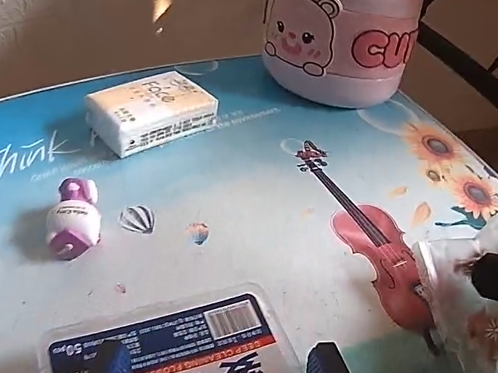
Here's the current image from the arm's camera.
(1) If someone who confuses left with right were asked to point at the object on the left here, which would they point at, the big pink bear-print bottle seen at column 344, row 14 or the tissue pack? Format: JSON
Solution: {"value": "the big pink bear-print bottle"}
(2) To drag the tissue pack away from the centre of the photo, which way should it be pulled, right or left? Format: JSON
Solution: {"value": "left"}
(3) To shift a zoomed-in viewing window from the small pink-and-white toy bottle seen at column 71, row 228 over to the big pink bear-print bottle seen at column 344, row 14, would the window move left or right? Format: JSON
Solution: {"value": "right"}
